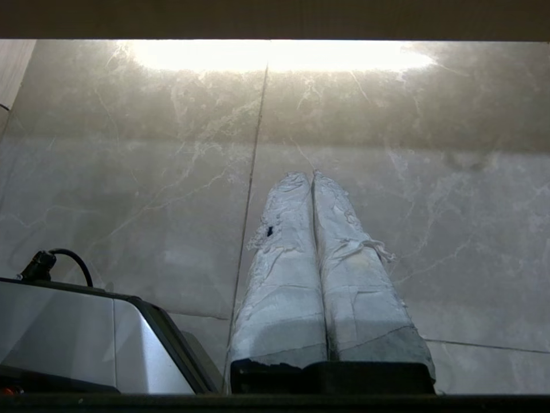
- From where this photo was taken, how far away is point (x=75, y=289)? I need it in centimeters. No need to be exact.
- 42 cm
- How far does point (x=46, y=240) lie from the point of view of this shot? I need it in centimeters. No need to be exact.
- 70 cm
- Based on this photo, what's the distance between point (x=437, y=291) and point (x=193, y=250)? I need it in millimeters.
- 420 mm
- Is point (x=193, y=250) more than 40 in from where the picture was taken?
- no
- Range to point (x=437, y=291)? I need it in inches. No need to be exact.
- 24 in
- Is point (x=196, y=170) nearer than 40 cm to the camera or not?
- no
